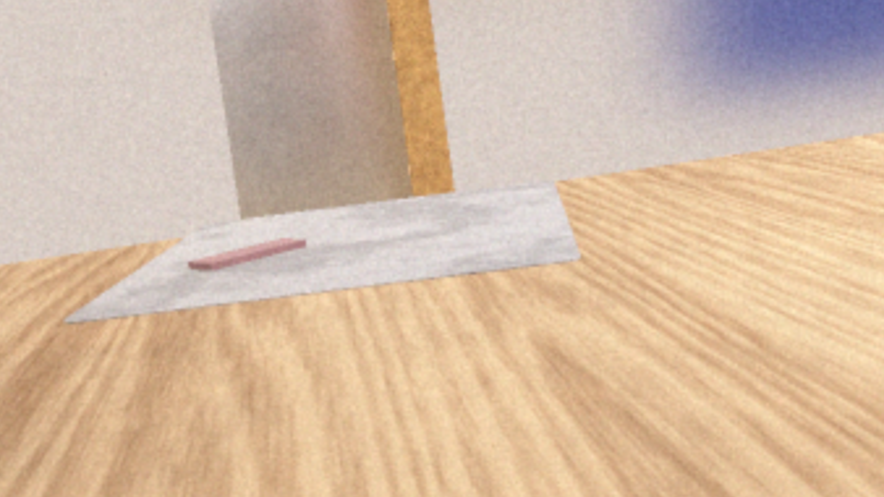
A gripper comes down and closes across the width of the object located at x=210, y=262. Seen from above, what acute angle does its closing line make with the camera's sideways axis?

49°.

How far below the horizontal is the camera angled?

9°.

